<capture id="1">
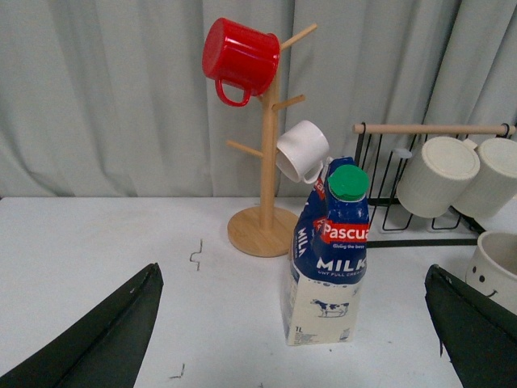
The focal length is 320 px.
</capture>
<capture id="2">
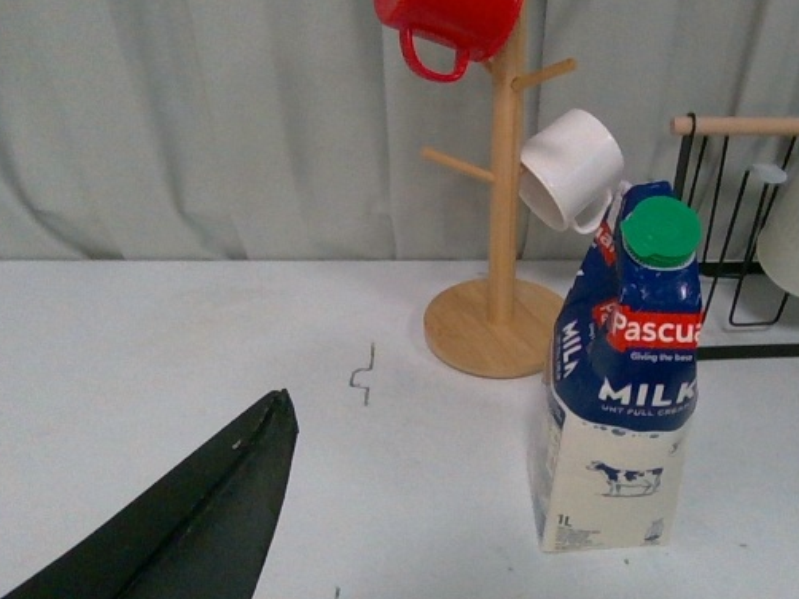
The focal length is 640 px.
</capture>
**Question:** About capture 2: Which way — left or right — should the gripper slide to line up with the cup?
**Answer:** right

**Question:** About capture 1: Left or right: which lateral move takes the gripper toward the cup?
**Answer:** right

